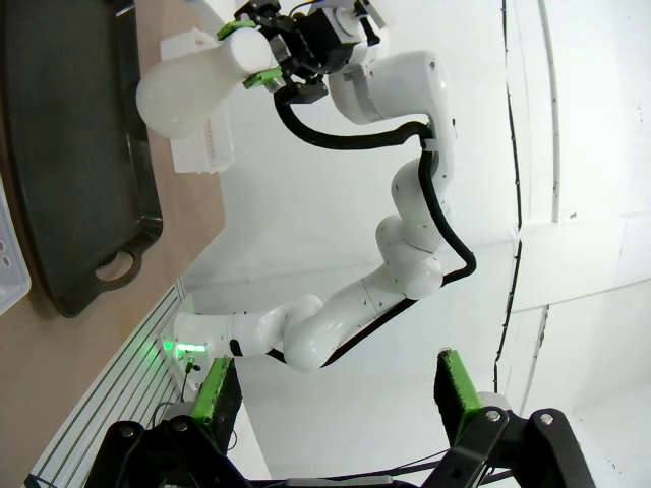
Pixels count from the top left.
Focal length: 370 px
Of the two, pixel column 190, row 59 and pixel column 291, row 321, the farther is pixel column 291, row 321.
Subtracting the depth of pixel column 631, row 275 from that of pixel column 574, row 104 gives -0.3 m.
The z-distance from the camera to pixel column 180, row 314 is 0.9 m.
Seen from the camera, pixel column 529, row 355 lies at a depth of 1.9 m.
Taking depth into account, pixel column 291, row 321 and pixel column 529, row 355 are 1.7 m apart.
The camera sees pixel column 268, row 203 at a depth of 1.7 m.
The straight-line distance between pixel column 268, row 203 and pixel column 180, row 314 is 0.8 m.
